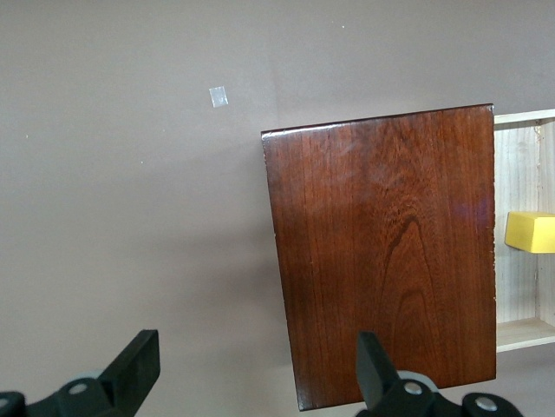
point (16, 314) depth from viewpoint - 58.6 cm
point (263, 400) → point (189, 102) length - 55.9 cm
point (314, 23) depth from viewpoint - 53.4 cm
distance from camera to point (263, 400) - 64.4 cm
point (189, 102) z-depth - 54.3 cm
